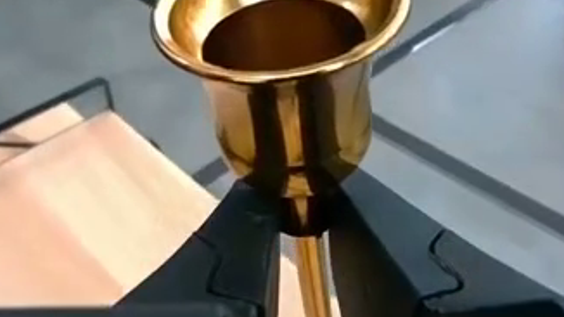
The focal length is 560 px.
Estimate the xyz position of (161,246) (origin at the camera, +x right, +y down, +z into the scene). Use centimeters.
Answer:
(-8.0, 5.8, 38.0)

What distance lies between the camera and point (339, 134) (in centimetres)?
8.5

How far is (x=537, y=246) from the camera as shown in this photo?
1.636 meters

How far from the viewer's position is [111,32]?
8.481 ft

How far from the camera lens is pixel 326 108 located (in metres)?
0.080

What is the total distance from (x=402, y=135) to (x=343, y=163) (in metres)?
1.945

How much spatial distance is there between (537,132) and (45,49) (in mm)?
2063

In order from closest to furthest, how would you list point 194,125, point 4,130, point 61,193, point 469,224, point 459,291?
point 459,291 < point 61,193 < point 4,130 < point 469,224 < point 194,125

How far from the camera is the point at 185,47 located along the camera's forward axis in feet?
0.287

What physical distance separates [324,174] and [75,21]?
9.341 ft

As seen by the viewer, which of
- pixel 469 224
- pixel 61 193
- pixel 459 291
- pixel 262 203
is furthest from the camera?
pixel 469 224

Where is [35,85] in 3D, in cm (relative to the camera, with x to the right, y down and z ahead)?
(-102.1, -30.0, 226.6)

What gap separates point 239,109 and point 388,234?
0.027 meters

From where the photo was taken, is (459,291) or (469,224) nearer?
(459,291)

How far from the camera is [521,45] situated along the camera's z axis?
2382 millimetres

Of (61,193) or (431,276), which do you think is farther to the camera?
(61,193)

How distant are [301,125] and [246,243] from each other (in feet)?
0.061

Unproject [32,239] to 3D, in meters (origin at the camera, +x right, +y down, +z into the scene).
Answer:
(-0.171, 0.055, 0.385)

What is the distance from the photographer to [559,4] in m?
2.632

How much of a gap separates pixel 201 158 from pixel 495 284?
6.231 feet

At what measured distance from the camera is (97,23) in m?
2.642

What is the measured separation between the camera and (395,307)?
73mm
